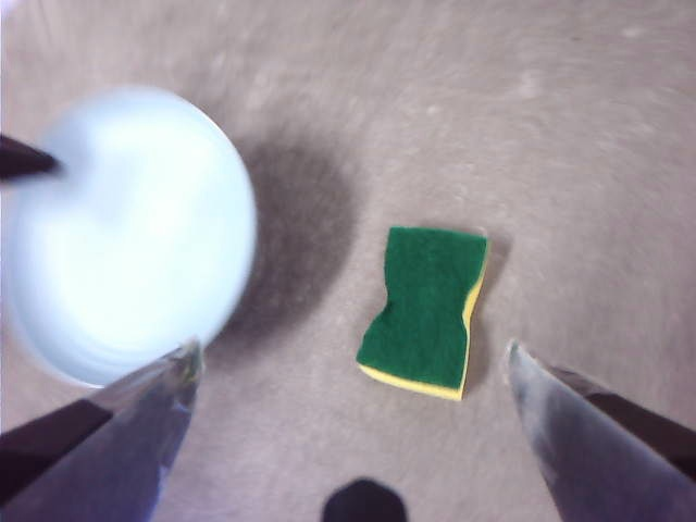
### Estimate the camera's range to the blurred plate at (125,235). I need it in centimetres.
36.5 centimetres.

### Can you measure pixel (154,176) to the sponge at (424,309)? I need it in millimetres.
222 millimetres.

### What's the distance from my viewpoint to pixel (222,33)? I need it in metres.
0.537 metres.

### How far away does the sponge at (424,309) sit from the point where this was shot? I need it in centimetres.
30.5 centimetres.

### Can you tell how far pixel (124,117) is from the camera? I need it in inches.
13.9 inches.

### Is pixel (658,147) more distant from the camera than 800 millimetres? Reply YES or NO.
NO.

